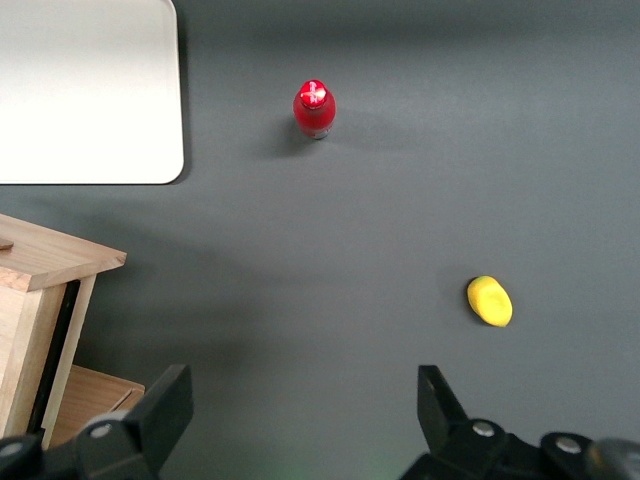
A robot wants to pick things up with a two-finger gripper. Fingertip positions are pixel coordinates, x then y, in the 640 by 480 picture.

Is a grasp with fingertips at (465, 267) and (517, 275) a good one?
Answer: No

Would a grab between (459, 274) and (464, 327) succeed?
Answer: No

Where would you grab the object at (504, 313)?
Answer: [[468, 316], [502, 280]]

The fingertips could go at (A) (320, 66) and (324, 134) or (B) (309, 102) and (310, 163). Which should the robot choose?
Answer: A

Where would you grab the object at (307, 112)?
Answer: [[287, 103], [340, 105]]

